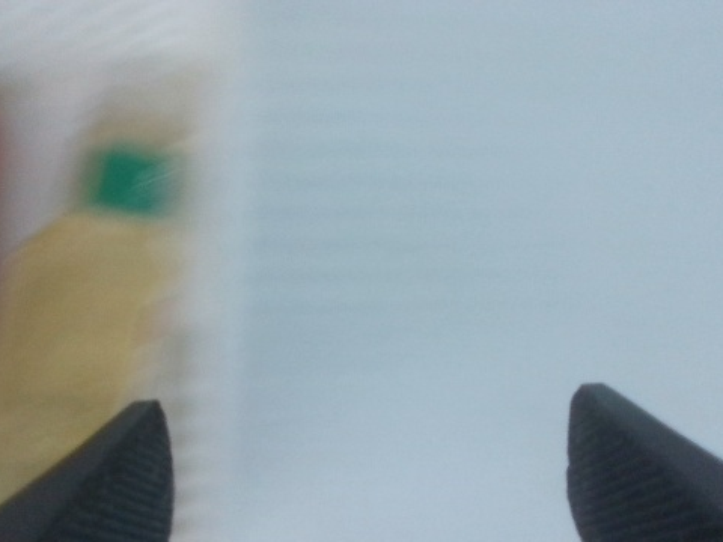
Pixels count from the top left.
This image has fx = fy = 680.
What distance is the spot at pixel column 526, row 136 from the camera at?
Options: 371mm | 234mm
371mm
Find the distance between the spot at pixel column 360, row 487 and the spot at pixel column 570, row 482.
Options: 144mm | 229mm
229mm
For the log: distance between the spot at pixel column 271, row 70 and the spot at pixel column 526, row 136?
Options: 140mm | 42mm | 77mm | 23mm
140mm
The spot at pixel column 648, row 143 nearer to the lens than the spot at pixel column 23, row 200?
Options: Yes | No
No
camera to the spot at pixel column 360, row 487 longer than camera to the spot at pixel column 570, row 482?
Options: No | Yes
Yes
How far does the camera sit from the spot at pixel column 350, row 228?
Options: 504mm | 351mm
351mm
